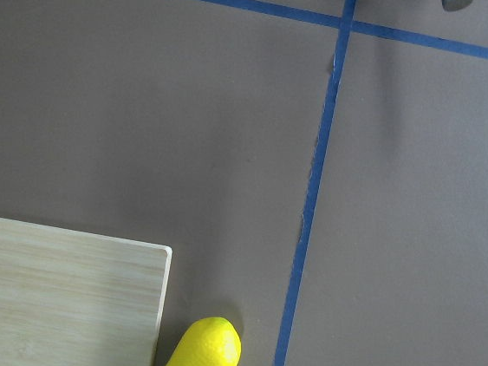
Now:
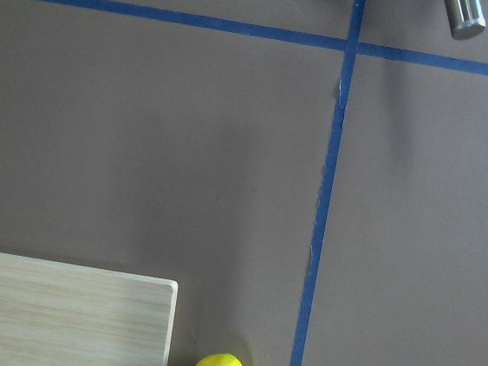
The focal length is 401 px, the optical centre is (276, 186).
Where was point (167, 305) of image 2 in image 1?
[162, 269]
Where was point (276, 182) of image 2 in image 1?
[271, 152]
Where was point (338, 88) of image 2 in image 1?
[332, 63]
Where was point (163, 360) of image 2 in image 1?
[156, 323]
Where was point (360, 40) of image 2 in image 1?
[354, 18]
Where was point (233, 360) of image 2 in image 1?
[225, 322]
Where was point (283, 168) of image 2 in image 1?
[277, 139]
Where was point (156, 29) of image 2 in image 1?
[156, 0]
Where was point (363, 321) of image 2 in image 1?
[351, 288]
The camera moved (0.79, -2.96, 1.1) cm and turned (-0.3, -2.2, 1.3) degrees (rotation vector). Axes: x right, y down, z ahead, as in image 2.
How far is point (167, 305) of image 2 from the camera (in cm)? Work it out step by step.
Match in image 1: (162, 269)
Lens distortion: small
Without the rotation = (162, 269) rotated by (0.3, 2.2, -1.3) degrees = (180, 268)
Shift in y = 268 − 305 = -37 px
Pixels from centre = 268 − 186 = 82 px
Depth = (focal length × move down − pixels from centre × move ahead) ÷ shift = (401 × (-2.96) − 82 × 1.1) ÷ (-37) = (-1186.96 − 90.2) ÷ (-37) = -1277.16 ÷ (-37) = 34.5 cm
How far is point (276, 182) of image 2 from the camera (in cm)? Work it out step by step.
Match in image 1: (271, 152)
Lens distortion: small
Without the rotation = (271, 152) rotated by (0.3, 2.2, -1.3) degrees = (286, 150)
Shift in y = 150 − 182 = -32 px
Pixels from centre = 150 − 186 = -36 px
Depth = (focal length × move down − pixels from centre × move ahead) ÷ shift = (401 × (-2.96) − (-36) × 1.1) ÷ (-32) = (-1186.96 − (-39.6)) ÷ (-32) = -1147.36 ÷ (-32) = 35.9 cm
